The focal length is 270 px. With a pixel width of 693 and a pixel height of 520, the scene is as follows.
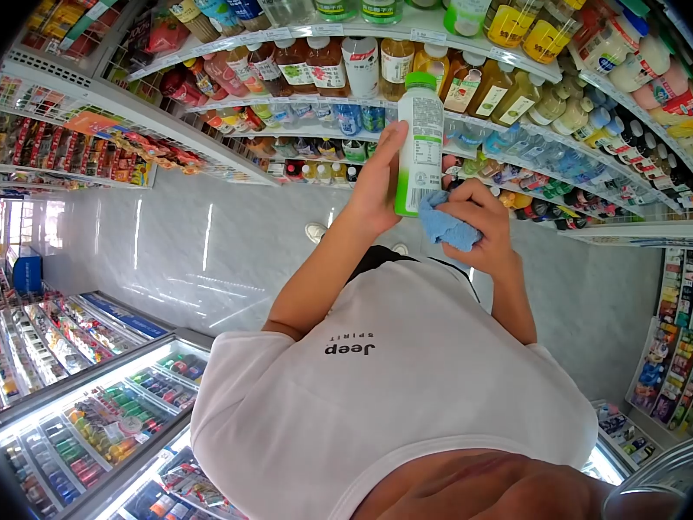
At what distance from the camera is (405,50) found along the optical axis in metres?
0.352

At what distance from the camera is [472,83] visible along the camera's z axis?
1.223 ft

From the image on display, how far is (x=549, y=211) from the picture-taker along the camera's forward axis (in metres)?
1.062

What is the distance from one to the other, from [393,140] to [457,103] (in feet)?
1.044

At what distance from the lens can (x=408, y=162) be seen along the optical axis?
289 millimetres

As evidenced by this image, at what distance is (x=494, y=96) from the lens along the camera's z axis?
1.268 ft

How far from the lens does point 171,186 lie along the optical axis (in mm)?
1683

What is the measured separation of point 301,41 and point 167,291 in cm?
206.6

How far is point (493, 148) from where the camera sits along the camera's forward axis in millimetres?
637

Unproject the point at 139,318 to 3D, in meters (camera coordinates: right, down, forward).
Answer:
(-1.662, 0.463, 1.617)

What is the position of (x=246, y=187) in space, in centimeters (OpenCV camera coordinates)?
(-62.5, -45.3, 154.3)

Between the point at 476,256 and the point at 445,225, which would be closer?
the point at 445,225

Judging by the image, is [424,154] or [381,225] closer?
[424,154]

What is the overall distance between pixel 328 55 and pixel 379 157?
0.991ft

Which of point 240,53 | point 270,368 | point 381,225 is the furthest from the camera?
point 240,53

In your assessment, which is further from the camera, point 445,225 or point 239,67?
point 239,67

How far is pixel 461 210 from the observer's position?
0.838 ft

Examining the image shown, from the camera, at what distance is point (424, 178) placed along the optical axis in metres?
0.285

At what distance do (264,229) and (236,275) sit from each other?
40.3 centimetres

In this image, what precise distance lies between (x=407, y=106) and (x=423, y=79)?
0.165 feet

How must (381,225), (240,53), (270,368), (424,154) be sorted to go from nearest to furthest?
(270,368), (424,154), (381,225), (240,53)

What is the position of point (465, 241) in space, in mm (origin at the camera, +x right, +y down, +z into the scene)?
(119, -19, 248)

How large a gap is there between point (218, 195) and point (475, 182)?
67.89 inches
